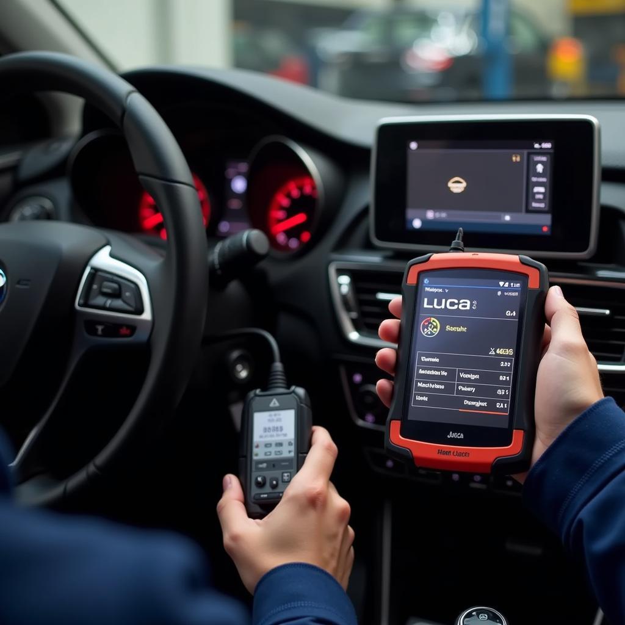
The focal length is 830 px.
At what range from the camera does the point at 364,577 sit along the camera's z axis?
1.68m

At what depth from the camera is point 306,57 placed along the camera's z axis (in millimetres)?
11680

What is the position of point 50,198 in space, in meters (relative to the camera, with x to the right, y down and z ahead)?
(-0.60, -0.26, 1.88)

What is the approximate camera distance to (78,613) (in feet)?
1.30

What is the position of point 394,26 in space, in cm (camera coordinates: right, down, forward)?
(96, -334, 966)

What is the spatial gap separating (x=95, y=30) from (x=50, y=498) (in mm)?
1436

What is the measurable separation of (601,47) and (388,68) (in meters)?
5.13

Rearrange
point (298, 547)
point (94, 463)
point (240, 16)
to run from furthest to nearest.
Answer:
1. point (240, 16)
2. point (94, 463)
3. point (298, 547)

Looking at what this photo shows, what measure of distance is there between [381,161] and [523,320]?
0.48 metres

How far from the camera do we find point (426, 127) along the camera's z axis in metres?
1.46

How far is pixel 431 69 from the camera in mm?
8844

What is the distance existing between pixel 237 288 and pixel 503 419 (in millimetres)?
587

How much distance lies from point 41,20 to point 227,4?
187cm

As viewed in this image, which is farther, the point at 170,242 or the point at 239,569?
the point at 170,242

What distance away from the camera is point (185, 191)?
1207 mm

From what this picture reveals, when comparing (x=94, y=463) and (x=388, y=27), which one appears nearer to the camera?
(x=94, y=463)

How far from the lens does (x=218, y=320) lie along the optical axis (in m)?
1.45

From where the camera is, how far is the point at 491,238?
1443mm

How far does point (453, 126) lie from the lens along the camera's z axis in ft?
4.71

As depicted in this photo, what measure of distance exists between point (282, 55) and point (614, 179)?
430 inches

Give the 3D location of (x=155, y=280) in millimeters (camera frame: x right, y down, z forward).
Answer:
(-241, -49, 1271)

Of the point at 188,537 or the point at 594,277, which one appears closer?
the point at 594,277

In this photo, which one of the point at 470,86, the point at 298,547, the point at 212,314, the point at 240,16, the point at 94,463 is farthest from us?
the point at 240,16
